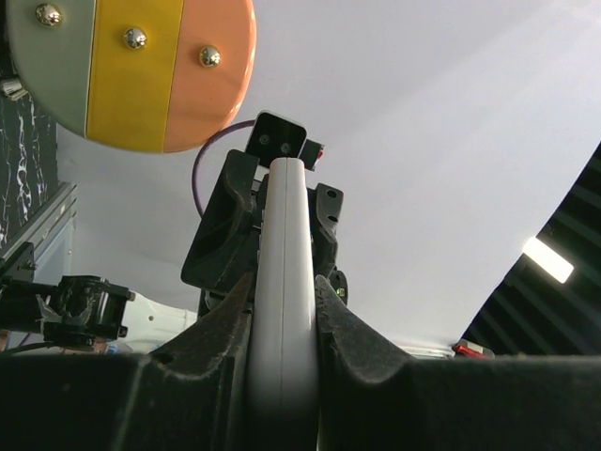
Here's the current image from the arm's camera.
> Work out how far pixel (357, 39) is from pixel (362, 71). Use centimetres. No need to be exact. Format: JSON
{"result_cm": 5}
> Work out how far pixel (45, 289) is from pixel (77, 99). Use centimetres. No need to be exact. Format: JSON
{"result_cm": 24}
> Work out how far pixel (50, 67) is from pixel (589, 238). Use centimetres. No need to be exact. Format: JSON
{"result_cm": 238}
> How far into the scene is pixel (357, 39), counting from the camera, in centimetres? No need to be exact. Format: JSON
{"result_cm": 66}
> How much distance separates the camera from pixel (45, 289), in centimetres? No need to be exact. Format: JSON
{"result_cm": 49}
